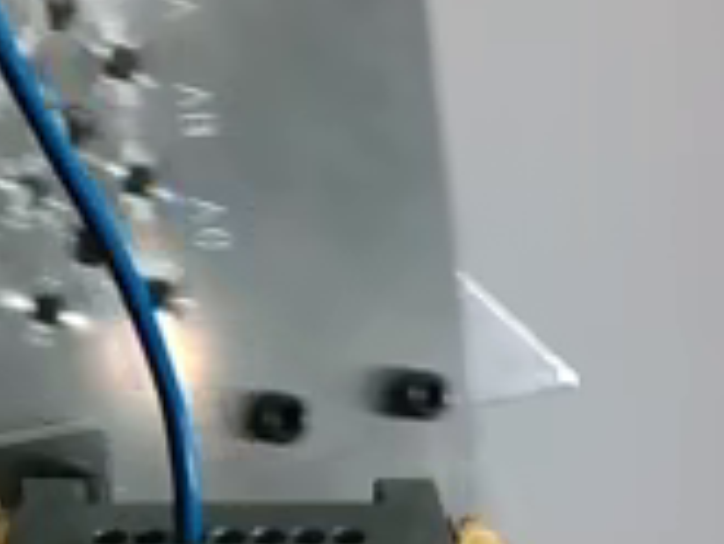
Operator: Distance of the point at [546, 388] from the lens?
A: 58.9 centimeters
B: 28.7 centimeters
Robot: B
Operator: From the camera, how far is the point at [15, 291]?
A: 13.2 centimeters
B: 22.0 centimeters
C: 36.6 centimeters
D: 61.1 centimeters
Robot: B
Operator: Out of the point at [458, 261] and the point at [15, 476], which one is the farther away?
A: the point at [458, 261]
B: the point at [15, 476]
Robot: A
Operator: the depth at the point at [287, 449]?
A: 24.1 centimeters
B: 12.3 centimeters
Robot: A
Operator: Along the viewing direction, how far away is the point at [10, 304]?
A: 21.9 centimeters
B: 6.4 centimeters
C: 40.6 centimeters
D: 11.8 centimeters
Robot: A
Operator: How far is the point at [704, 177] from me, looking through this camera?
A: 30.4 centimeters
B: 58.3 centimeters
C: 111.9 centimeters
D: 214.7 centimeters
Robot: A
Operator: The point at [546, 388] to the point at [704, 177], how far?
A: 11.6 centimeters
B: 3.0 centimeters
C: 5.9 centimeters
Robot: C
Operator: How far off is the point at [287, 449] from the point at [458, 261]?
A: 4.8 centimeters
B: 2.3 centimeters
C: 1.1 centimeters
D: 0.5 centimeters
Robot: A
